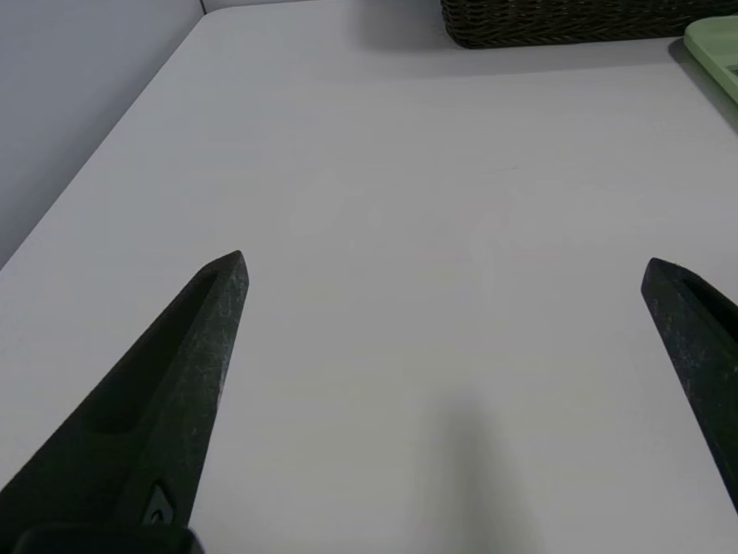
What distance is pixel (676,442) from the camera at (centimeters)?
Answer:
About 17.8 cm
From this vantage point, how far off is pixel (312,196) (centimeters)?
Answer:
About 31.0 cm
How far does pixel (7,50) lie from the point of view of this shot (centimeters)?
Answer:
About 32.8 cm
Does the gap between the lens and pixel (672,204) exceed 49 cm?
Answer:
No
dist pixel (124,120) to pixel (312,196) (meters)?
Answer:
About 0.193 m
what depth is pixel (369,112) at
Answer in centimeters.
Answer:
About 37.6 cm
